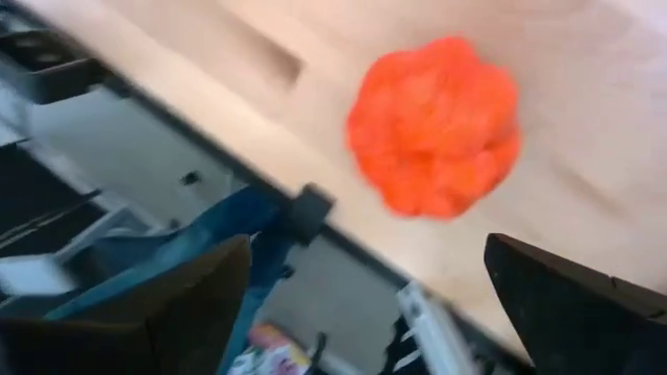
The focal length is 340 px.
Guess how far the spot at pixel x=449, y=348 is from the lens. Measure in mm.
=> 228 millimeters
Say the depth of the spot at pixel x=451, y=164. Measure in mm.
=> 130 millimeters
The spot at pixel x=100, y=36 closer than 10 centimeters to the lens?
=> No
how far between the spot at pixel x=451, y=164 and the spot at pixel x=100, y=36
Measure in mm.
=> 268 millimeters
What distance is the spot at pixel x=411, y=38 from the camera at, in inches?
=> 7 inches
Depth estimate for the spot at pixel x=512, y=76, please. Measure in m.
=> 0.16 meters
